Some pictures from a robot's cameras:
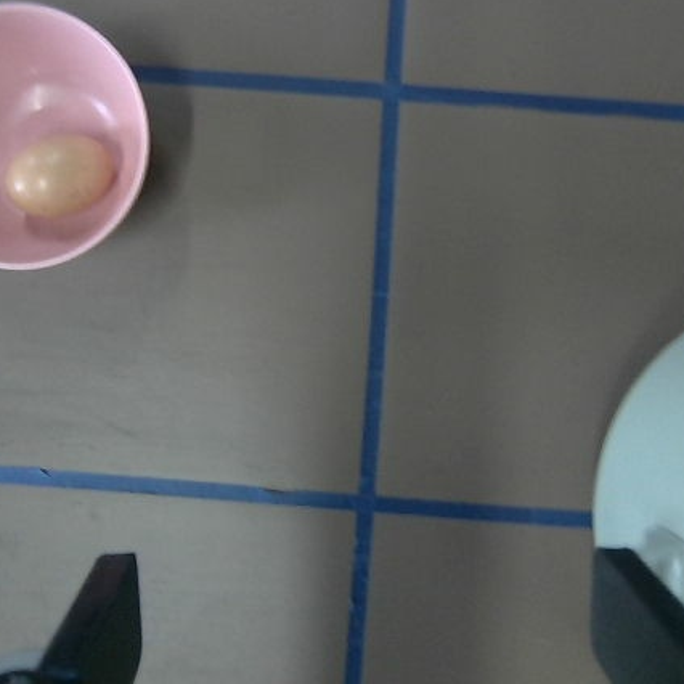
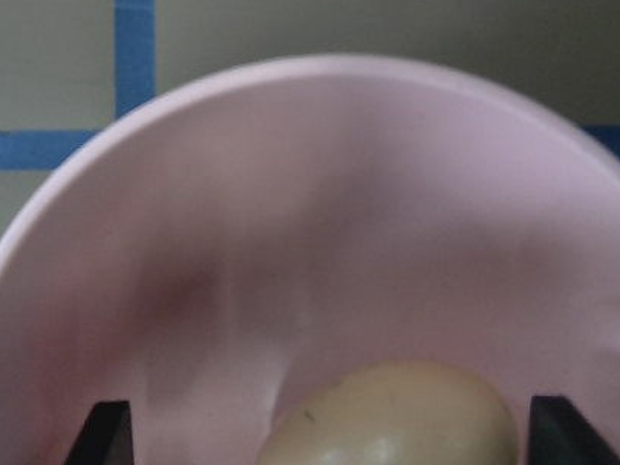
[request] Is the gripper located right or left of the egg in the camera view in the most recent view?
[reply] left
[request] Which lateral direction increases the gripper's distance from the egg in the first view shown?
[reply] right
